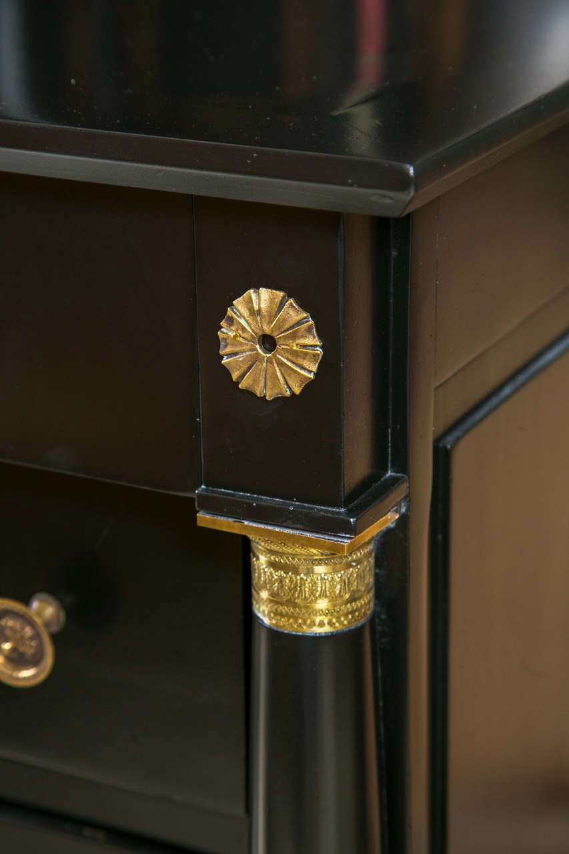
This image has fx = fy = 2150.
Query: Let me know whether the fluted petal ornament located at (269, 343) exceeds 19 mm in width.
(a) No
(b) Yes
Result: b
